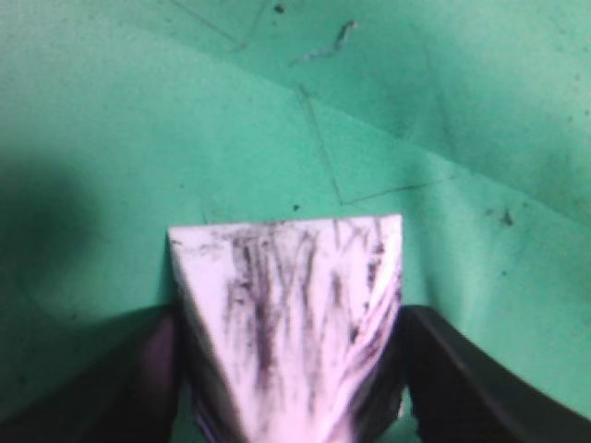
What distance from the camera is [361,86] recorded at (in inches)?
4.17

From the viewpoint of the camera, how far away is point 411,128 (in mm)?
108

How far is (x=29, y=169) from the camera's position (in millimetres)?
111

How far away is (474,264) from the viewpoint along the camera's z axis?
0.12 metres

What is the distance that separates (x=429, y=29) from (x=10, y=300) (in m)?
0.12

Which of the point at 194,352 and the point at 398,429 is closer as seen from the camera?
the point at 194,352

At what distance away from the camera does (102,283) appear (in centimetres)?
11.8

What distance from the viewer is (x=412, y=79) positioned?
10.6 centimetres

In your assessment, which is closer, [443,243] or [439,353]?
[439,353]

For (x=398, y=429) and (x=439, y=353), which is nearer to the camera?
(x=439, y=353)

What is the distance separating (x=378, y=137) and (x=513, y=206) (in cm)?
3.8

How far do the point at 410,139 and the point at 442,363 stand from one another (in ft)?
0.17

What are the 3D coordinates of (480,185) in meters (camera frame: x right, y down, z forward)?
(0.045, -0.005, 0.112)

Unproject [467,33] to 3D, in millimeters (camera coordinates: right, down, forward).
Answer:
(38, -39, 103)

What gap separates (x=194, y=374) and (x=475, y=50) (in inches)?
3.87

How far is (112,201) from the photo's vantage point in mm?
113

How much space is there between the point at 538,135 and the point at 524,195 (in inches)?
0.58

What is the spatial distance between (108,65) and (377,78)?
0.06 metres

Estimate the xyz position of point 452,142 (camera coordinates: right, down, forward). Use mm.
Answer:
(37, -15, 109)

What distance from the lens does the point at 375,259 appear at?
109 mm

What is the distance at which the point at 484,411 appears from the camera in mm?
76
